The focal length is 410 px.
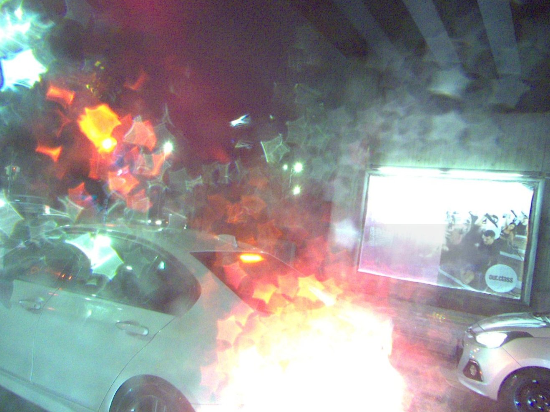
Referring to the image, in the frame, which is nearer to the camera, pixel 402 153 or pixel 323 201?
pixel 402 153

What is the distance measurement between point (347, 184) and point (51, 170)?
1480 inches

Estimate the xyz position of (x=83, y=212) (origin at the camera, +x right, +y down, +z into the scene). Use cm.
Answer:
(-2507, 80, 5195)

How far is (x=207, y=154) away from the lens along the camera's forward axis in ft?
97.7

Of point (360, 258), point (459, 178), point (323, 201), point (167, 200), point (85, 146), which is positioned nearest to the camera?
point (459, 178)

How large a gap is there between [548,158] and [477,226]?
1986mm

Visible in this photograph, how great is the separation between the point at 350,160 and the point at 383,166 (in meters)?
0.88

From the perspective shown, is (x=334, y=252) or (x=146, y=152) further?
(x=146, y=152)

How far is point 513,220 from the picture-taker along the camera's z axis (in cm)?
968

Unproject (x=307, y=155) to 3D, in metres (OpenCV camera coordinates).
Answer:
(2.86, -4.34, 37.42)

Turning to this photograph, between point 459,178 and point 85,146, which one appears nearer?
point 459,178

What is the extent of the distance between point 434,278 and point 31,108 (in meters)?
58.7

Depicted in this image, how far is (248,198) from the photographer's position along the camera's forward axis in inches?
2649

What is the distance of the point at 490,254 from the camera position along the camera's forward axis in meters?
9.80

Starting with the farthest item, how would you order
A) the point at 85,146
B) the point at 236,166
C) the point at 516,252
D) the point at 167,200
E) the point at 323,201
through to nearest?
1. the point at 167,200
2. the point at 85,146
3. the point at 236,166
4. the point at 323,201
5. the point at 516,252

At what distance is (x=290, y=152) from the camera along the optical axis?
39911 mm

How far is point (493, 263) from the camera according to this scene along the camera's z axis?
973 cm

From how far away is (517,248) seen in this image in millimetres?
9559

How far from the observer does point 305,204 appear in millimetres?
17569

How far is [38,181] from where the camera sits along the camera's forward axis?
48051mm

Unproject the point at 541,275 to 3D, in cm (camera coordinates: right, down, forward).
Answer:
(581, 149, 946)

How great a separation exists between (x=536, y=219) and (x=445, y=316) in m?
2.82

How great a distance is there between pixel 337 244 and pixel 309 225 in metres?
4.32
